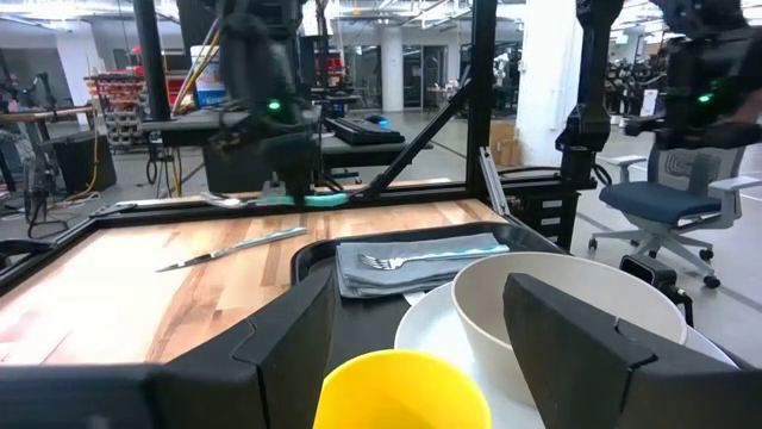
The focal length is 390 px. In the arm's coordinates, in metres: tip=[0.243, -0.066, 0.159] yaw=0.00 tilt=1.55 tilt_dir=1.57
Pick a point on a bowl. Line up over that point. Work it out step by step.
Bowl: pixel (486, 312)
Spot straight below the gripper: below the picture
Gap right in the picture ≈ 0.085 m
Gap up in the picture ≈ 0.224 m
Picture right, in the arm's axes = (cos(yaw), sin(yaw)) = (cos(0.00), sin(0.00)) = (1.000, 0.000)
Picture up, in the arm's axes = (-sin(yaw), cos(yaw)) = (0.000, 1.000)
Move = gap right × picture right + gap up × picture up = 0.085 × (1.000, 0.000) + 0.224 × (0.000, 1.000) = (0.085, 0.224) m
Goal = tip + move = (0.243, -0.066) + (0.085, 0.224) = (0.328, 0.158) m
Distance to move = √(0.085² + 0.224²) = 0.240 m
Already lined up (within 0.02 m)? 0.240 ≥ 0.02, so no
